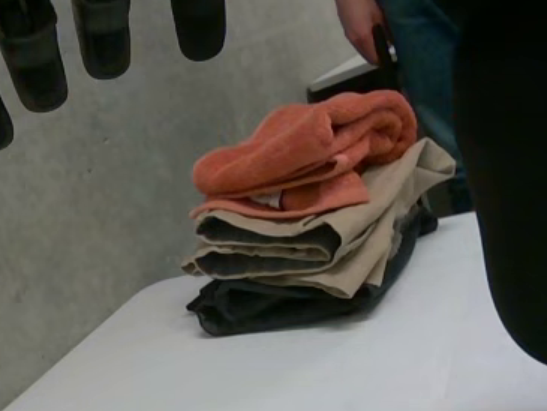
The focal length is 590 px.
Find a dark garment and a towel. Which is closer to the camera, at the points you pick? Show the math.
Dark garment: pixel (228, 308), depth ≈ 62.6 cm
Towel: pixel (304, 150), depth ≈ 54.7 cm
Compare the depths: 54.7 < 62.6
Closer: towel
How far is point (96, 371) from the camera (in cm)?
72.7
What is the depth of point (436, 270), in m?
0.596
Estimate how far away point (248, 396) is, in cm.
52.4
